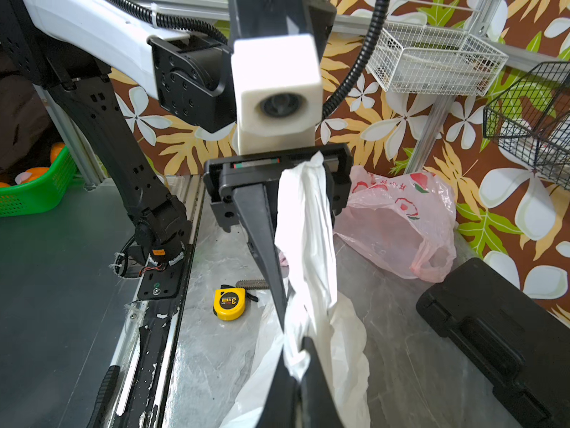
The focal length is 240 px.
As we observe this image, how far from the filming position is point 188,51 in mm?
219

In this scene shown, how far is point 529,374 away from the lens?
0.35 m

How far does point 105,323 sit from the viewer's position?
0.45 metres

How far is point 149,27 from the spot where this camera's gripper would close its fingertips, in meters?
0.29

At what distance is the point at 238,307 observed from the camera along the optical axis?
451mm

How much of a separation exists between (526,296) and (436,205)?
227 mm

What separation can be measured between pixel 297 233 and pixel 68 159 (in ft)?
2.64

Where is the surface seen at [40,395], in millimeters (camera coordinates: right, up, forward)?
(-361, -250, 372)

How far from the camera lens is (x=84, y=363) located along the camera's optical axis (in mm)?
403

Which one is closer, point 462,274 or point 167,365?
point 167,365

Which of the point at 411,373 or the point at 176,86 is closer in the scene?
the point at 176,86

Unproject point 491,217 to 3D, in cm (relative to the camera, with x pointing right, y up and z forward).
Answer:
(53.5, -0.8, 59.5)

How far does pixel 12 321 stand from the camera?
1.456ft

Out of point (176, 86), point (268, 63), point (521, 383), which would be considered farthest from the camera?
point (521, 383)

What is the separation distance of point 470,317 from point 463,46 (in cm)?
61.9

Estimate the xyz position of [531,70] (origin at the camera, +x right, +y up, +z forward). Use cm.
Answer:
(50.3, 27.3, 46.4)

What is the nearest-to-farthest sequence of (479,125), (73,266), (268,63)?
(268,63) < (73,266) < (479,125)

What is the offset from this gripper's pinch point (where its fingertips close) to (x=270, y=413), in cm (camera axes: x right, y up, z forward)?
(-0.9, 0.4, -3.5)

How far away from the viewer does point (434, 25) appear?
0.59 m

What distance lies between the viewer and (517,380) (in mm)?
348

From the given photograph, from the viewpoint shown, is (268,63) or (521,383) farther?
(521,383)

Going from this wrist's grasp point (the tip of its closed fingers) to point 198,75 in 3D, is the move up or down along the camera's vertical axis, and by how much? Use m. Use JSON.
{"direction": "up", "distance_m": 0.160}

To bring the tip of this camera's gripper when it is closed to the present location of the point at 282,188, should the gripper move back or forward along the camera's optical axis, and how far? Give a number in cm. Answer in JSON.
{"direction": "forward", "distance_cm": 3.1}

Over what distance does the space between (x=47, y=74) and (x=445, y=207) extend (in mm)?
731

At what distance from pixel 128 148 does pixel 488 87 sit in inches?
29.91

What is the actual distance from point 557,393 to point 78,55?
2.599 feet

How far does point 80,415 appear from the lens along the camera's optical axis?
357mm
